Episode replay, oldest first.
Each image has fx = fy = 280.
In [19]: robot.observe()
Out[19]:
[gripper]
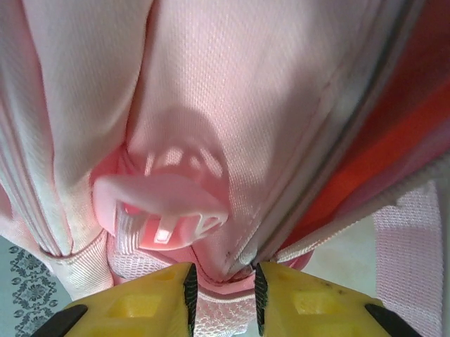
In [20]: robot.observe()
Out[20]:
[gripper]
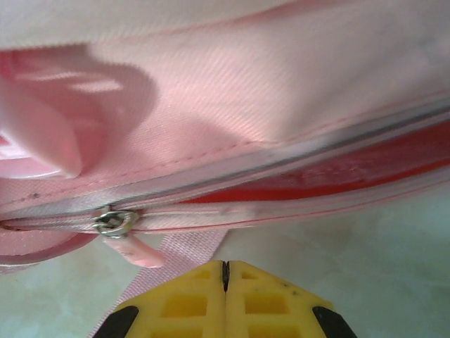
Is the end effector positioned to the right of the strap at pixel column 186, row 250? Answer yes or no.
yes

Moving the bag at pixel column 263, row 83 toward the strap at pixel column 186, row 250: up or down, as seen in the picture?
down

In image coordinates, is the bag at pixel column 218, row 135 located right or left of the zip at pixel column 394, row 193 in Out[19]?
left

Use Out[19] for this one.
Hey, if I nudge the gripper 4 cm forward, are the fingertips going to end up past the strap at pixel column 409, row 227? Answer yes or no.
yes

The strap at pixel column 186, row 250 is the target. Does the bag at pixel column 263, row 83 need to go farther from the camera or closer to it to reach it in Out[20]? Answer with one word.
farther

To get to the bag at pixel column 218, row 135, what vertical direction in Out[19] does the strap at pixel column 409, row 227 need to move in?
up

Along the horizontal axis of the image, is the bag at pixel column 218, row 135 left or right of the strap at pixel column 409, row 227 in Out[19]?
left

